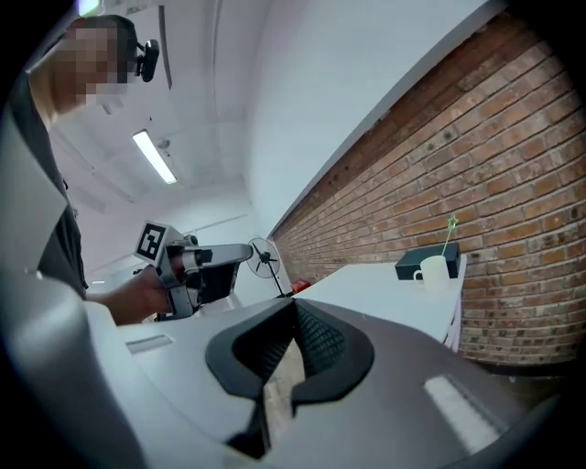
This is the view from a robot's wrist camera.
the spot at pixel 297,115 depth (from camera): 0.78 m
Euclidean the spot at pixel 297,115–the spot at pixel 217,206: 2.76 m
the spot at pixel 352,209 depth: 0.86 m
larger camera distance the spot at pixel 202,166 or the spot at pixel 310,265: the spot at pixel 202,166
